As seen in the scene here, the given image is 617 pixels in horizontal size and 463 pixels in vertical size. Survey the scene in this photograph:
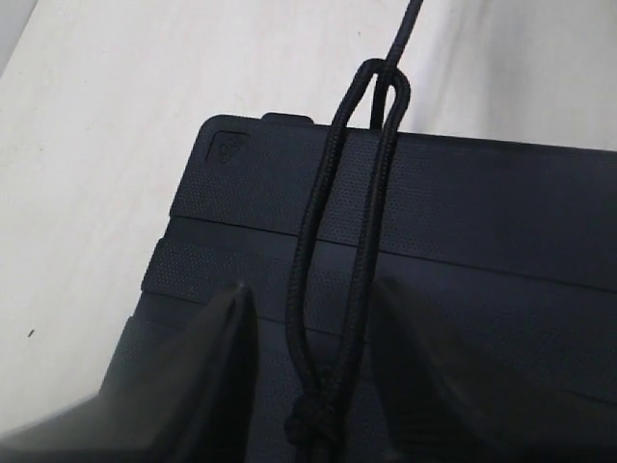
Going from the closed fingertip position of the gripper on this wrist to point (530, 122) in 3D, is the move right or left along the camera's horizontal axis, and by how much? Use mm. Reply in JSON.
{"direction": "right", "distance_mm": 121}

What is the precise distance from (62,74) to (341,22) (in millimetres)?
233

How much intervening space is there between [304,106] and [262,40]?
0.07 metres

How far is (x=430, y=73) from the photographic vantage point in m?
0.29

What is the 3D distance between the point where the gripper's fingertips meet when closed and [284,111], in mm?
217

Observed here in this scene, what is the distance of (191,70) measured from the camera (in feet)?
1.15

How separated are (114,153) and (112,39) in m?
0.11

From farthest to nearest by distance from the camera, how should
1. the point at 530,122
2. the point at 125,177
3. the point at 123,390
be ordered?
the point at 125,177 → the point at 530,122 → the point at 123,390

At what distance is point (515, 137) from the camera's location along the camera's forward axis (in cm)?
26.2

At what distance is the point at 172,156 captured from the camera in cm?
32.5

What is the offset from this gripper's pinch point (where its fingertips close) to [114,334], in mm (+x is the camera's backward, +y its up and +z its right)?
(-165, -42, -116)

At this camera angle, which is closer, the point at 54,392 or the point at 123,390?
the point at 123,390

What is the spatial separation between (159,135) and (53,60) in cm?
14.6

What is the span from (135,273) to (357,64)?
19.5 cm

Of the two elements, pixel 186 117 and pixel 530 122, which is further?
pixel 186 117

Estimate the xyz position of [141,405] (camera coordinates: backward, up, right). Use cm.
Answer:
(-6.4, -2.6, -2.2)

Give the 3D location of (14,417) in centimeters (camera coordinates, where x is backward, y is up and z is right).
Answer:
(-28.4, -12.3, -17.3)

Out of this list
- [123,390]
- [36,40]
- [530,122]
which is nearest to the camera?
[123,390]

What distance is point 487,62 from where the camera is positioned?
28.5 centimetres

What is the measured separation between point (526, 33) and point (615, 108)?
6.9 centimetres

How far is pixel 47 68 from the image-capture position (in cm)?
40.0

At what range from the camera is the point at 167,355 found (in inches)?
3.19

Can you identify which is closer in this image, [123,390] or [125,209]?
[123,390]

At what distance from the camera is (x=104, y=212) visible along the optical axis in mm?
323

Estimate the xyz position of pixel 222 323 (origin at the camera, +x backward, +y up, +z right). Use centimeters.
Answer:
(-9.3, -2.2, -1.7)

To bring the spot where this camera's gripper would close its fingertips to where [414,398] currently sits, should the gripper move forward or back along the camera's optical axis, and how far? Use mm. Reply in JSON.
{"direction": "back", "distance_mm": 33}

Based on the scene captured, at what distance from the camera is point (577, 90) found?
263 mm
